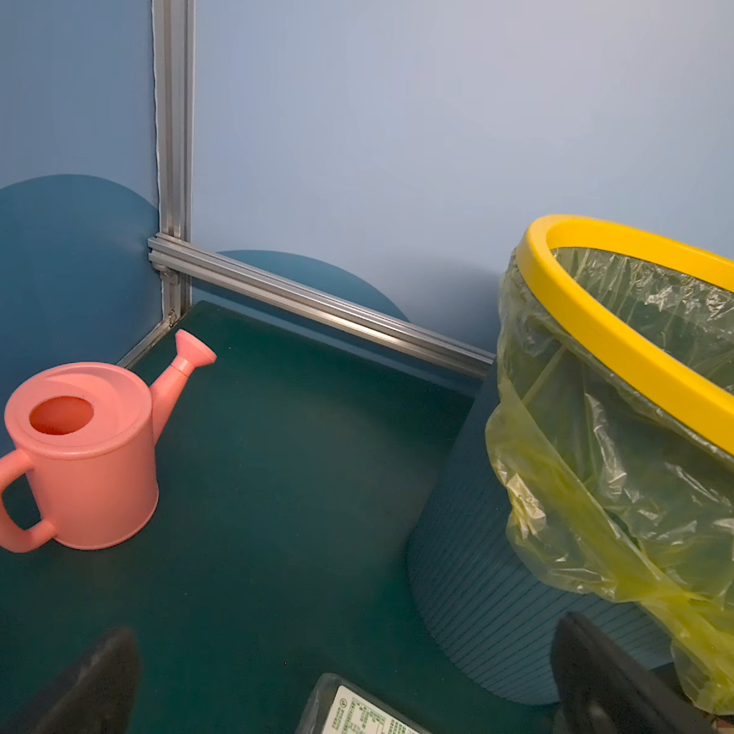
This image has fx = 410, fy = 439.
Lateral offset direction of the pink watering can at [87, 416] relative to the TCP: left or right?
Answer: left
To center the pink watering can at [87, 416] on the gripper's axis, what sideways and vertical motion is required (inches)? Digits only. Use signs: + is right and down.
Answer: -7.5, 2.5
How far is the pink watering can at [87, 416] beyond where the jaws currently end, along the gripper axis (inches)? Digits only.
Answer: 8.7
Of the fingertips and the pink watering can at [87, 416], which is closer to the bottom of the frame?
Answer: the fingertips
